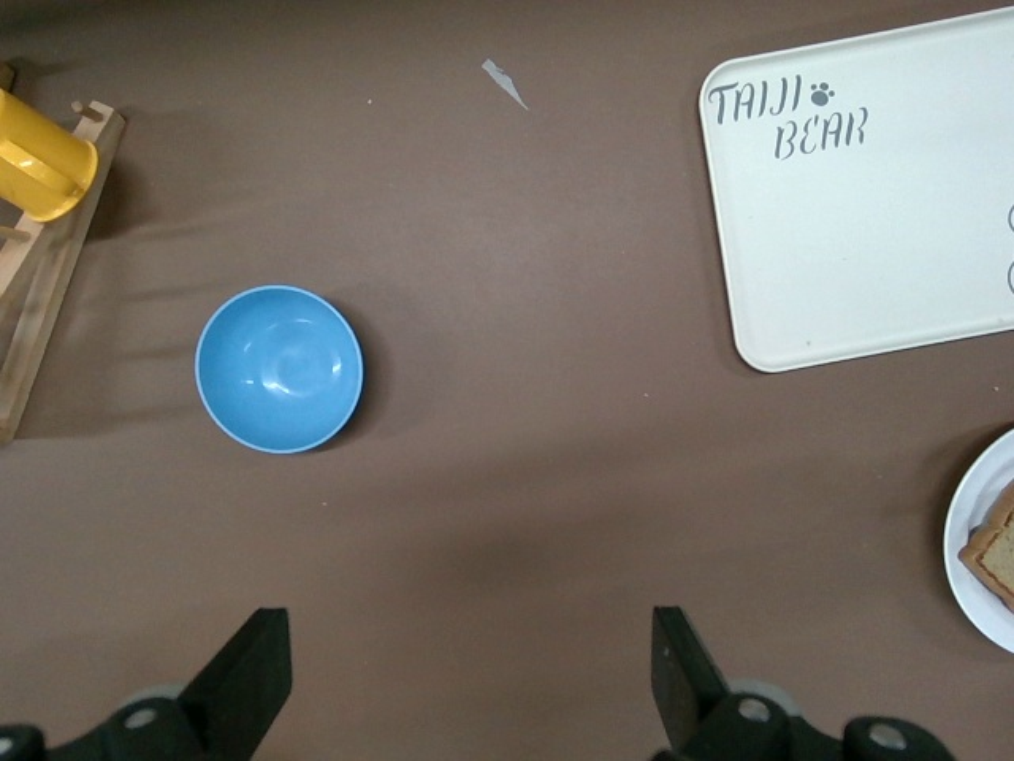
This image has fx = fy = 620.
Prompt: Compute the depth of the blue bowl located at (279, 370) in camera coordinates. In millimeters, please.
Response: 524 millimeters

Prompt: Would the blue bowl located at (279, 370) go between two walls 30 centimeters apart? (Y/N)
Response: Y

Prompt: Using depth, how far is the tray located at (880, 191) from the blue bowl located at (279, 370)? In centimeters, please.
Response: 53.6 centimeters

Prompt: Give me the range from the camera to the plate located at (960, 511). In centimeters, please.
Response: 52.0 centimeters

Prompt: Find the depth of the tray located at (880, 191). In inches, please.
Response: 20.5 inches

